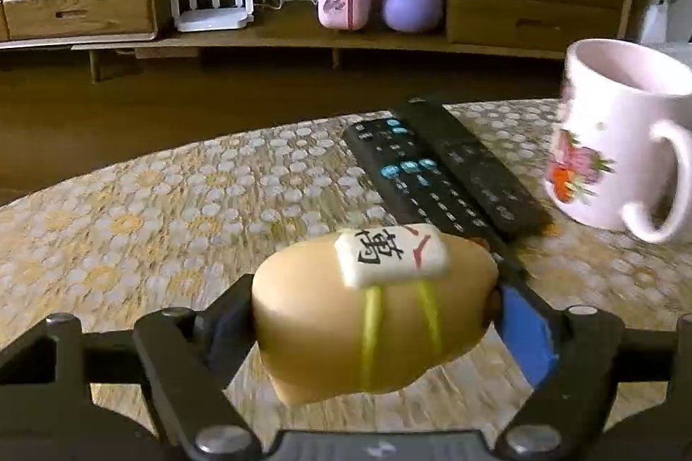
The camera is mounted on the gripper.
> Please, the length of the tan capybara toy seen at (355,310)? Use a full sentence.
The longest visible dimension of the tan capybara toy seen at (355,310) is 5.8 centimetres.
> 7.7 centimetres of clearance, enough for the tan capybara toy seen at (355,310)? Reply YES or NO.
YES.
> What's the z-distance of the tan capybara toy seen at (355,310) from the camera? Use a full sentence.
Along the camera's viewing axis, the tan capybara toy seen at (355,310) is 11.7 centimetres out.
